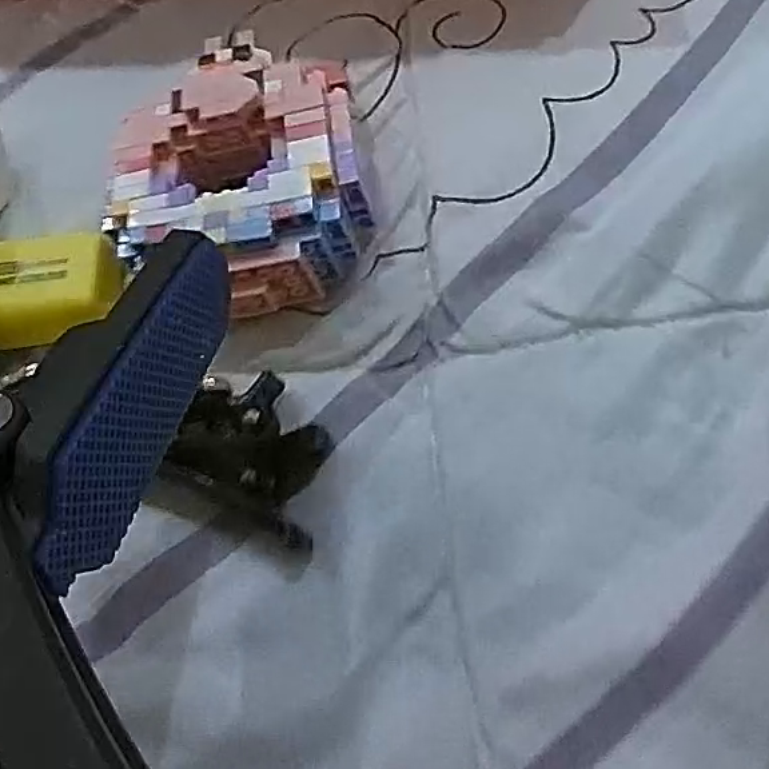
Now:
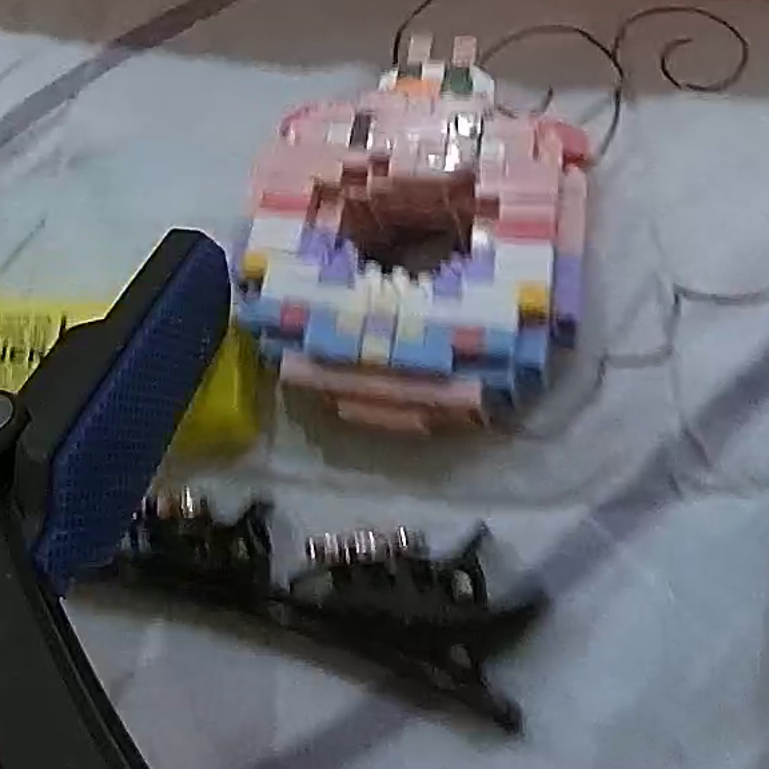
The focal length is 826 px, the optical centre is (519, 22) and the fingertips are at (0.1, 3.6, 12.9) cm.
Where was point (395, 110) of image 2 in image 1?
[202, 79]
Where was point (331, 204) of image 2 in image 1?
[169, 157]
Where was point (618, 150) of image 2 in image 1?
[395, 97]
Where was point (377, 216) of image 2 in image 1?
[203, 160]
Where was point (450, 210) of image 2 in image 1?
[244, 139]
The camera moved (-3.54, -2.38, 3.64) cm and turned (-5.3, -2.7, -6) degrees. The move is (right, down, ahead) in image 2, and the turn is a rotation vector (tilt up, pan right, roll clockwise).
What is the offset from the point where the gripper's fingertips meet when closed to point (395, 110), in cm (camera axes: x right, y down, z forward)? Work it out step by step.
Same point in image 1: (202, 79)
Lens distortion: significant, but it mostly cancels in the depth
Without the rotation = (202, 79) rotated by (5.3, 2.7, 6) degrees = (246, -29)
Shift in x = 246 - 395 = -149 px
Pixels from centre = 246 - 519 = -273 px
Depth = (focal length * move right - pixels from centre * move ahead) / shift = (826 * (-3.54) - (-273) * 3.64) / (-149) = (-2924.04 - (-993.72)) / (-149) = -1930.32 / (-149) = 13.0 cm
Right of the camera = (x - centre x) * depth / focal length = (395 - 519) * 13.0 / 826 = -2.0 cm
Down from the camera = (y - centre y) * depth / focal length = (110 - 22) * 13.0 / 826 = 1.4 cm
Offset = (right, down, depth) - fingertips = (-2.0, 1.4, 13.0) - (0.1, 3.6, 12.9) = (-2.1, -2.2, 0.1) cm
Is that point where the fingertips would close? no
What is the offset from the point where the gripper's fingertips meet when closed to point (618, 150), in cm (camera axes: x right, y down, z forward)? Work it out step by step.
Same point in image 1: (395, 97)
Lens distortion: small
Without the rotation = (395, 97) rotated by (5.3, 2.7, 6) degrees = (432, 9)
Shift in x = 432 - 618 = -186 px
Pixels from centre = 432 - 519 = -87 px
Depth = (focal length * move right - pixels from centre * move ahead) / shift = (826 * (-3.54) - (-87) * 3.64) / (-186) = (-2924.04 - (-316.68)) / (-186) = -2607.36 / (-186) = 14.0 cm
Right of the camera = (x - centre x) * depth / focal length = (618 - 519) * 14.0 / 826 = 1.7 cm
Down from the camera = (y - centre y) * depth / focal length = (150 - 22) * 14.0 / 826 = 2.2 cm
Offset = (right, down, depth) - fingertips = (1.7, 2.2, 14.0) - (0.1, 3.6, 12.9) = (1.6, -1.4, 1.1) cm
Is that point where the fingertips would close? maybe
